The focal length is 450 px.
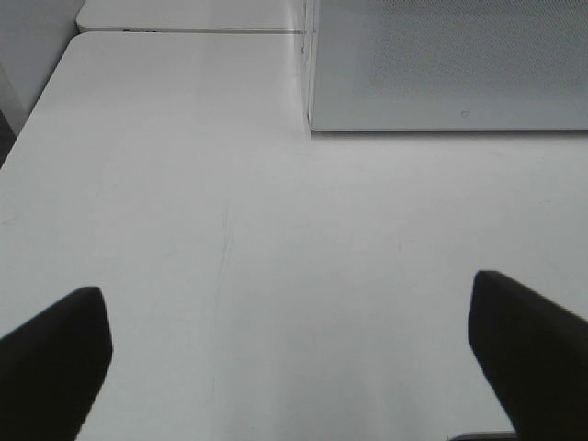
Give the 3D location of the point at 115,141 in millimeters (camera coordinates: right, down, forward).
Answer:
(-203, -67, 524)

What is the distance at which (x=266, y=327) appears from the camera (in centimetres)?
37.7

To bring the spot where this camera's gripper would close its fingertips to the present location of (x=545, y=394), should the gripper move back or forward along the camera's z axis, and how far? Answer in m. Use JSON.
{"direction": "back", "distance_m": 0.029}

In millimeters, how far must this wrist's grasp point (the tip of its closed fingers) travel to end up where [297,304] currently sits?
276

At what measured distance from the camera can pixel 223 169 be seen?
497 mm

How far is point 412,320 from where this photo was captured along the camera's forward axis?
1.256ft

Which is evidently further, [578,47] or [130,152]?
[130,152]

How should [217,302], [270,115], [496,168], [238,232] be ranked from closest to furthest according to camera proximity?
[217,302] → [238,232] → [496,168] → [270,115]

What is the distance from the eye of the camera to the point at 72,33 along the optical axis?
68.0 cm

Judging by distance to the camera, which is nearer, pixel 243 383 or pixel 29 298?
pixel 243 383

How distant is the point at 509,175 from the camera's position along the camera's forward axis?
19.48 inches

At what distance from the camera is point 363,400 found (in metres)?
0.341

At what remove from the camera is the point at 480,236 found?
17.33 inches

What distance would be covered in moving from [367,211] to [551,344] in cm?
37.3

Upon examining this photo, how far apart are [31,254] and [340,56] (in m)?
0.346

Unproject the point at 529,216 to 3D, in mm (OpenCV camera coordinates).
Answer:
(237, 16, 457)

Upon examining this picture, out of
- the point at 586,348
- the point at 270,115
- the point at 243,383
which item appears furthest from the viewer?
the point at 270,115

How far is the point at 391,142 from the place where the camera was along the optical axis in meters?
0.528

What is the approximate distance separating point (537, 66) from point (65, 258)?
49.4cm

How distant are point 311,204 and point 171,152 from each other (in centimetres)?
17.5

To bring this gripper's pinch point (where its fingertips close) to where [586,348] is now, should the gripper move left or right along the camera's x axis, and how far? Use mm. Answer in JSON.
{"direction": "right", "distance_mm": 52}

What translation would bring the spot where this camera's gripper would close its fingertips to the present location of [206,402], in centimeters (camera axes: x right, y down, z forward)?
(-6.3, 11.8, 21.7)

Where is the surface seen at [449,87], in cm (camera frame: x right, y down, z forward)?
(16.6, -11.9, 48.0)

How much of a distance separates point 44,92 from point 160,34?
189mm

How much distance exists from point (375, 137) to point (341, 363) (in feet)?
0.899

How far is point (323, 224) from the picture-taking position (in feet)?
1.470
